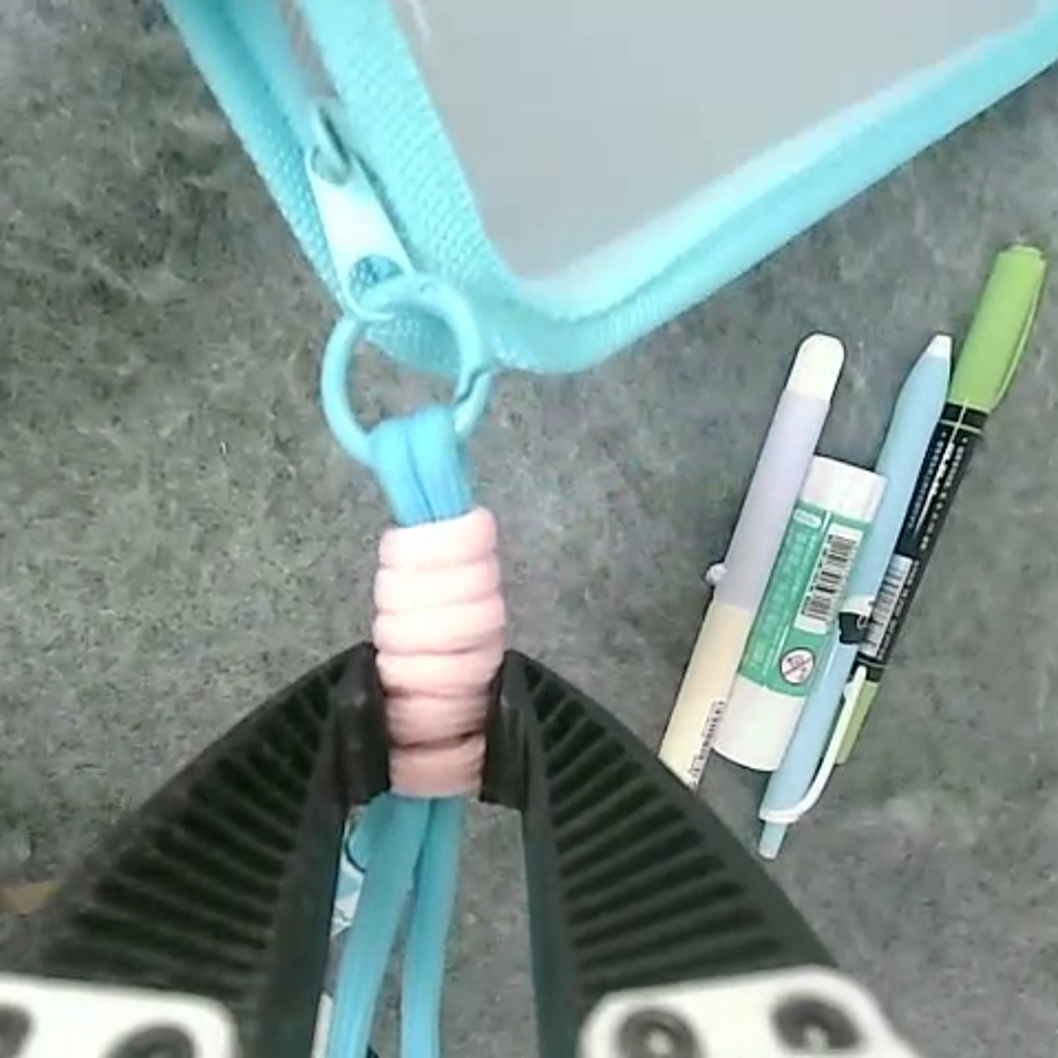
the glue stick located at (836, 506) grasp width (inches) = 0.7
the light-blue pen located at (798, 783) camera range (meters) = 0.268
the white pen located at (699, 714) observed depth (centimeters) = 25.9
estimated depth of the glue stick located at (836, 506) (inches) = 9.8
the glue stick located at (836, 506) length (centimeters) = 8.1
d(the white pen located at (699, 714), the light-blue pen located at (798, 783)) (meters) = 0.036
